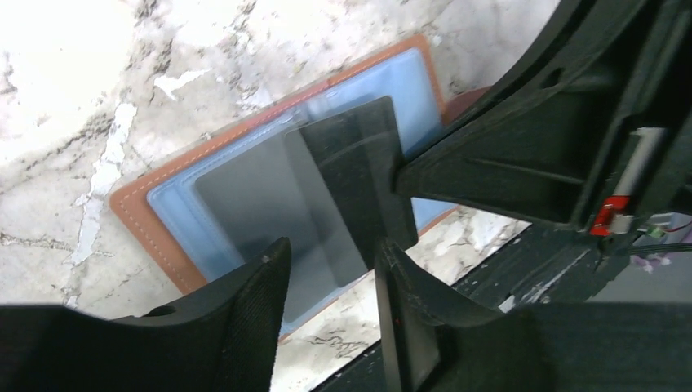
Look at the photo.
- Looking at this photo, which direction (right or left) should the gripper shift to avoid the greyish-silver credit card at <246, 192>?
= right
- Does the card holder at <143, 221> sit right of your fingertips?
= no
